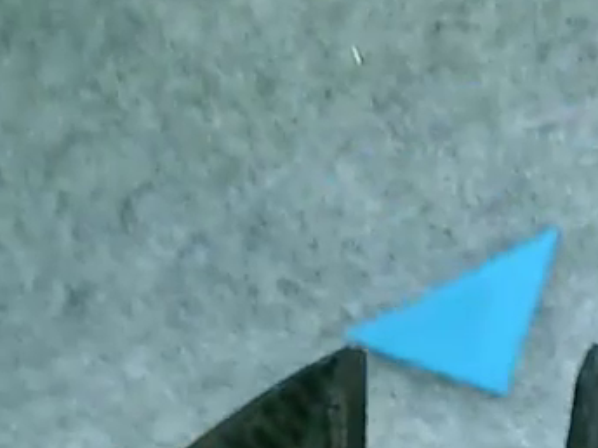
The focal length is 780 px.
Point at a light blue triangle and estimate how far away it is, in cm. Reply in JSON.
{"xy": [463, 332], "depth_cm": 16.1}
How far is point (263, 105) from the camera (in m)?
0.170
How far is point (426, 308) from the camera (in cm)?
16.3
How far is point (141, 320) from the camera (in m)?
0.177
